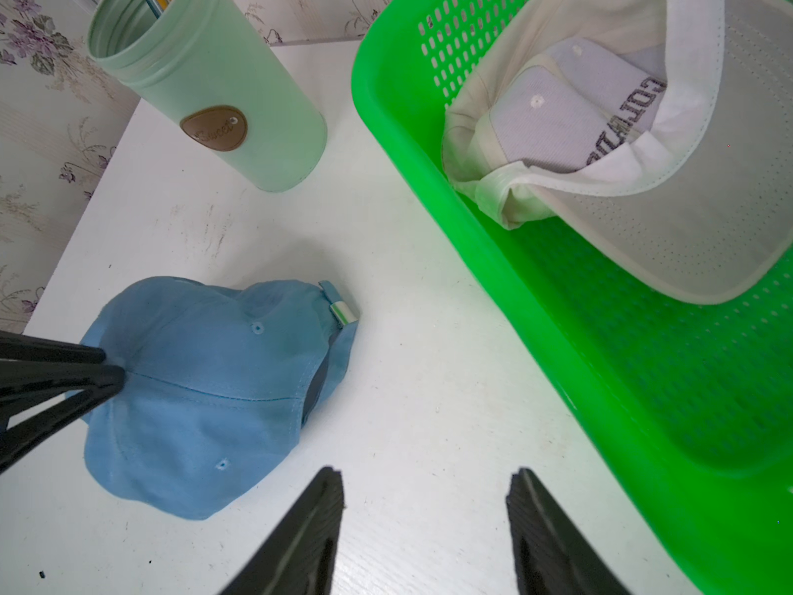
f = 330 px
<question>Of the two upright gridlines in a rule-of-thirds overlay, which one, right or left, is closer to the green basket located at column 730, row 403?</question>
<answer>right</answer>
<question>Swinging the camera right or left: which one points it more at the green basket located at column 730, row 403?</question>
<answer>right</answer>
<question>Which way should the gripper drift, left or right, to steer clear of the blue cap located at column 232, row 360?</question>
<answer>right</answer>
